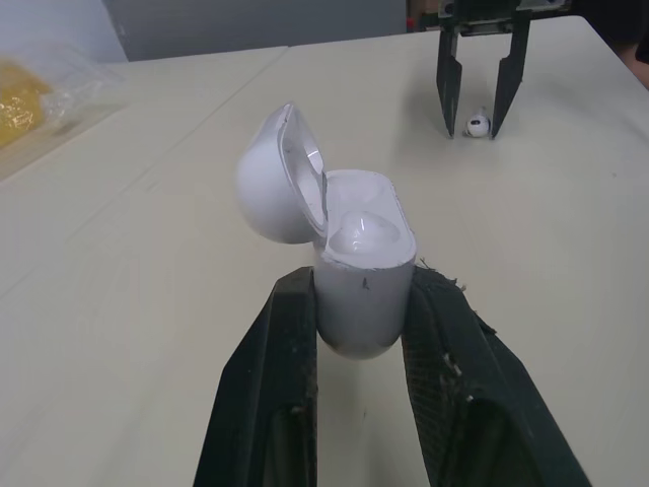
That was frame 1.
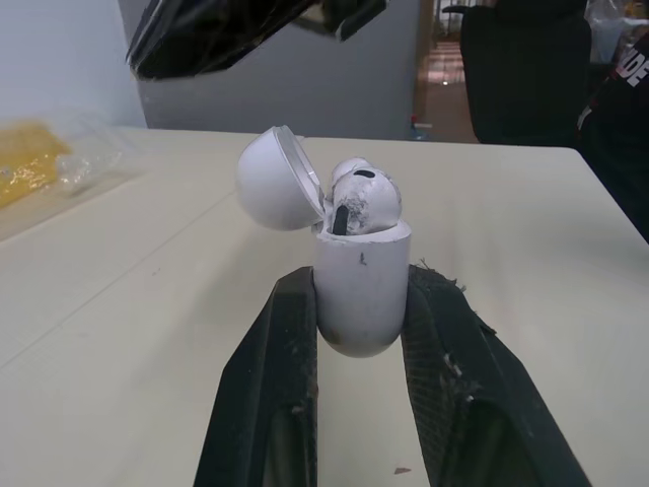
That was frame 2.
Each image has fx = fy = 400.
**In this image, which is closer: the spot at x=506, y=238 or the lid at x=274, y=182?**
the lid at x=274, y=182

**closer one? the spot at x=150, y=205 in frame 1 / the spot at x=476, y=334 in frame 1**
the spot at x=476, y=334 in frame 1

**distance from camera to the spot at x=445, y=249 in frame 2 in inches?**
12.3 inches

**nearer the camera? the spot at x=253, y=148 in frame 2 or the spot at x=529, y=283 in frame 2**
the spot at x=253, y=148 in frame 2

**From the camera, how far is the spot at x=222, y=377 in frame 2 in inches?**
2.6 inches

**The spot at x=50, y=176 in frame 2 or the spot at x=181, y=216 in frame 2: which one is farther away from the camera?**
the spot at x=50, y=176 in frame 2

